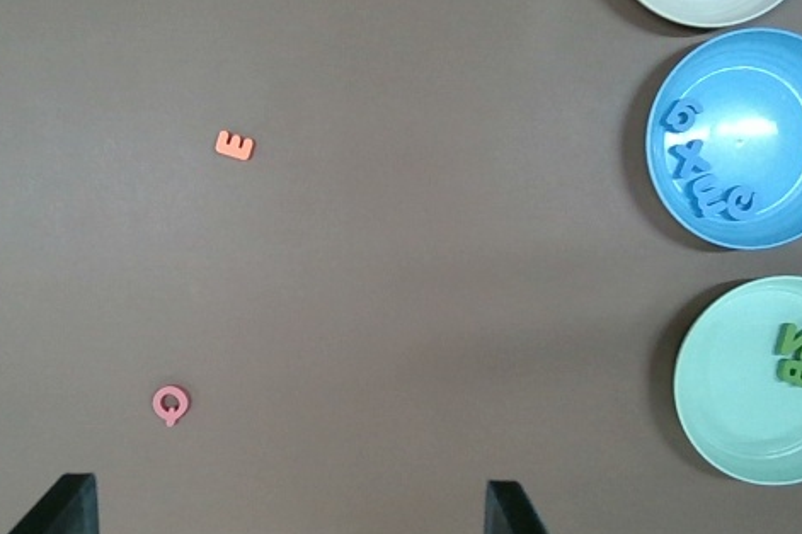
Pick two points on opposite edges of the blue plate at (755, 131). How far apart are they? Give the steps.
Physical size ≈ 19.7 cm
Opposite edges: (755, 29), (755, 249)
Size in the image = 249 − 29 = 220 px
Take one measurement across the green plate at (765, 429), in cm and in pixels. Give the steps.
Physical size ≈ 19.4 cm
Opposite edges: (773, 278), (773, 483)
Size in the image = 483 − 278 = 205 px
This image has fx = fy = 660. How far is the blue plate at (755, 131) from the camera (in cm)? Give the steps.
Distance from the camera = focal length × physical size / size in the image = 660 × 19.7 / 220 = 59.1 cm
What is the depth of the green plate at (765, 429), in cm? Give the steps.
Distance from the camera = focal length × physical size / size in the image = 660 × 19.4 / 205 = 62.5 cm
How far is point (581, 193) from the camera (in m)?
0.618
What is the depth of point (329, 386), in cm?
63.0
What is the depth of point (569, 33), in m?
0.607
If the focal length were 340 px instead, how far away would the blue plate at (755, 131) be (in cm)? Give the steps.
Distance from the camera = focal length × physical size / size in the image = 340 × 19.7 / 220 = 30.4 cm
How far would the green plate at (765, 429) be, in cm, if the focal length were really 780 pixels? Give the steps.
Distance from the camera = focal length × physical size / size in the image = 780 × 19.4 / 205 = 73.8 cm
